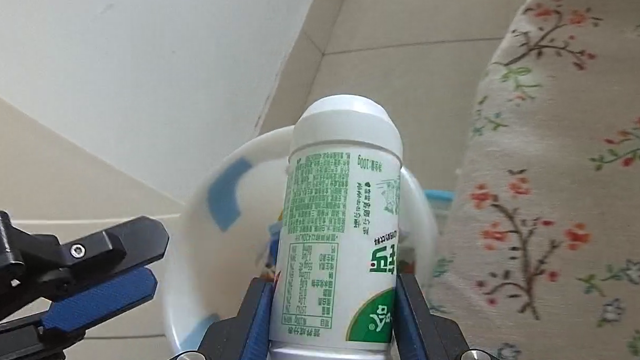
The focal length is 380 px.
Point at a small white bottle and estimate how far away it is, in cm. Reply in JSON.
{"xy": [341, 249], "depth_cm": 10.0}
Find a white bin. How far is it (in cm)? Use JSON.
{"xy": [196, 244], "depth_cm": 26.2}
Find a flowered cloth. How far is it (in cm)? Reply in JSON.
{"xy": [622, 170], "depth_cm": 12.4}
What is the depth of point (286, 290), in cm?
10.1
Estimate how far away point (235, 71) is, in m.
0.57
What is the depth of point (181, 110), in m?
0.49
